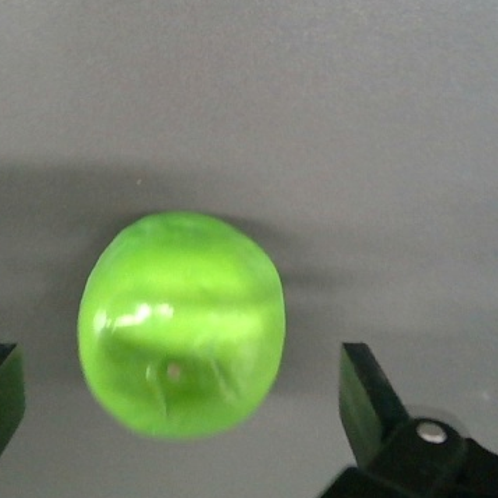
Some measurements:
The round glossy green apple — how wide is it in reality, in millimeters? roughly 67 millimetres
